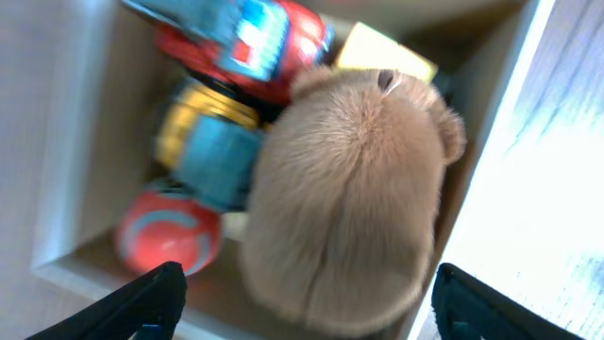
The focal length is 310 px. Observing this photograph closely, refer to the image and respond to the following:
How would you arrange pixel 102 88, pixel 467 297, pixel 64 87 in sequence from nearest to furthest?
pixel 467 297 < pixel 102 88 < pixel 64 87

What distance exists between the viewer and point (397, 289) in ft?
0.343

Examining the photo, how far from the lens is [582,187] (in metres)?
0.201

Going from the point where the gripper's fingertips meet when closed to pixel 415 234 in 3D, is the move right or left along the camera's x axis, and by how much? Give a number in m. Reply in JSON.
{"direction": "right", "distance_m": 0.039}

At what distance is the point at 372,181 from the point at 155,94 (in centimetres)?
17.6

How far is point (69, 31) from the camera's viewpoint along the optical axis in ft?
0.833

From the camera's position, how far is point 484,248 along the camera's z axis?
0.217 meters

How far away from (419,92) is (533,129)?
141 mm

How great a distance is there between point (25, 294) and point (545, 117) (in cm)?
47.1

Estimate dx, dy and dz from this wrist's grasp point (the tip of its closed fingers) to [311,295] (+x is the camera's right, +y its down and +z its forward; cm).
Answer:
(0.4, 1.0, 1.3)

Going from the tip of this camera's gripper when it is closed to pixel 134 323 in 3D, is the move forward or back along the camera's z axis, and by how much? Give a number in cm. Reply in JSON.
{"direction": "back", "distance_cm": 2.0}

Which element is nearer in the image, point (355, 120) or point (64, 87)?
point (355, 120)

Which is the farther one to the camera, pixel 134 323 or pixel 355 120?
pixel 355 120

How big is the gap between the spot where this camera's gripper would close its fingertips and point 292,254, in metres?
0.014

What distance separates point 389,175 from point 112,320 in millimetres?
85

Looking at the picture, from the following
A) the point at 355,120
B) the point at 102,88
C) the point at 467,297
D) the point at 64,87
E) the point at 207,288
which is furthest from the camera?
the point at 64,87

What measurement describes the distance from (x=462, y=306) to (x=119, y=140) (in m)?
0.204

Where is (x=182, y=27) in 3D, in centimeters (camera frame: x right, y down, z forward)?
(-6.1, -7.2, 15.4)

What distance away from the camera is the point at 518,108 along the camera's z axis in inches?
7.97

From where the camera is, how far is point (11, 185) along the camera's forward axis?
11.17 inches

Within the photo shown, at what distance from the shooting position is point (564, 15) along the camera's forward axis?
0.192m

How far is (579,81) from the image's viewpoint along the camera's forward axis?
194 mm

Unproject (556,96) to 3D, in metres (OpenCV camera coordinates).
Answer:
(0.165, -0.048, 0.198)

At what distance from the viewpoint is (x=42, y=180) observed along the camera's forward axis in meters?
0.277

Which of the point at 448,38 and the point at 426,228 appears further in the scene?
the point at 448,38

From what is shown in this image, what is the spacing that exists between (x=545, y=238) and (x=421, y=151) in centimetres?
17.2

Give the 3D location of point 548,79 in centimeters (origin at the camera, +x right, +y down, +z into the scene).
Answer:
(16.0, -5.9, 19.7)
